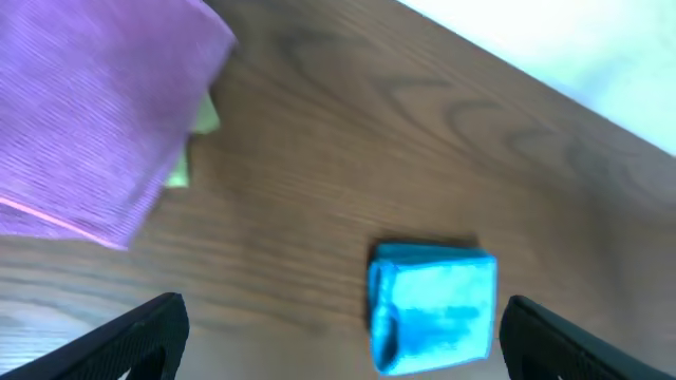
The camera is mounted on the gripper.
From the look of it, the point at (x=70, y=168) is 164 mm from the camera.
From where the picture was taken, the point at (x=193, y=126) is about 240 mm away.
When the point at (x=316, y=282) and the point at (x=185, y=130) are compared by distance to the camera, the closer is the point at (x=185, y=130).
